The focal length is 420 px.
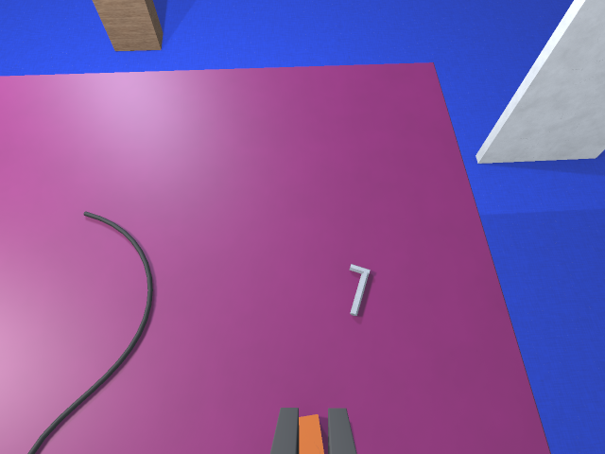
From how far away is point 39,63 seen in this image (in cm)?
181.9

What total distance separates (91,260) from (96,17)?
6.436 ft

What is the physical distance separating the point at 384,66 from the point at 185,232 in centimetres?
36.7

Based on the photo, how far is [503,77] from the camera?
1842 millimetres

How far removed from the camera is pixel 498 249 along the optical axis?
1455mm

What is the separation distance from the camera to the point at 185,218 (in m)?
0.48

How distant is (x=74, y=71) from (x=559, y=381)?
2152 mm

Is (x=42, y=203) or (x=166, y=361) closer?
(x=166, y=361)

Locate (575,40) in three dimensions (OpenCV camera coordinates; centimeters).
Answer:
(73.4, -50.2, 112.9)

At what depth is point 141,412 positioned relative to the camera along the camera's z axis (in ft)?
1.27

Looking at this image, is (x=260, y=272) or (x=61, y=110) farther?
(x=61, y=110)

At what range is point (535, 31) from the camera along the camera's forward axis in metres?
1.99

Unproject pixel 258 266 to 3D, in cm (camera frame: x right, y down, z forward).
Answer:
(-4.8, 4.3, 45.8)

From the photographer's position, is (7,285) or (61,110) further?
(61,110)

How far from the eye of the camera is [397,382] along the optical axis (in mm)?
406

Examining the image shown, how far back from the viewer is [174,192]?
0.50 metres

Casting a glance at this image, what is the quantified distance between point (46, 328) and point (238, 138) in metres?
0.30
